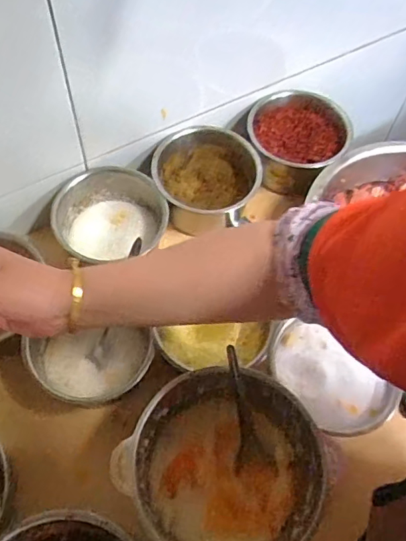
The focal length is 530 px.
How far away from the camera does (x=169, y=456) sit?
54.4cm

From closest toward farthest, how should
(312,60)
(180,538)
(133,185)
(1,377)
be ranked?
(180,538)
(1,377)
(133,185)
(312,60)

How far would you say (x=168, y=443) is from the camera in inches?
21.49

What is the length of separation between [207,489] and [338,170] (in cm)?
40.9

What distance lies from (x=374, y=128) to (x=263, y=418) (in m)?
0.67

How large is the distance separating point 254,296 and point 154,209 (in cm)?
28.7

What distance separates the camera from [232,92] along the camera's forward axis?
3.093 ft

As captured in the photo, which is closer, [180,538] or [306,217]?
[306,217]

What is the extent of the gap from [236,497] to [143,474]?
97mm

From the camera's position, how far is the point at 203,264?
1.420ft

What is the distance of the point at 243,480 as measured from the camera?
1.802ft

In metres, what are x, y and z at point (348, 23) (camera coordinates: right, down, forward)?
(0.235, -0.400, 0.852)

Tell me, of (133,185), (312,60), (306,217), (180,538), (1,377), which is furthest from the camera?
(312,60)

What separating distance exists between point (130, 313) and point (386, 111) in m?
0.74

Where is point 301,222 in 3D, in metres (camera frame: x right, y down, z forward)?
(0.077, -0.038, 0.418)

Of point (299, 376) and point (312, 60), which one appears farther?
point (312, 60)

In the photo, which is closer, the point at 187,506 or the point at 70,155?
the point at 187,506

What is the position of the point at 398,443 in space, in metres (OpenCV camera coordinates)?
(0.201, 0.177, 0.562)

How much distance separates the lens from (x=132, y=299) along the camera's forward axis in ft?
1.44

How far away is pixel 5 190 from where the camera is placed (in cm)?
61.0

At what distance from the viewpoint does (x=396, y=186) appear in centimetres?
71.7

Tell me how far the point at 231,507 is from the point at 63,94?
18.15 inches

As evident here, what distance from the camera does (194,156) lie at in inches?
28.50
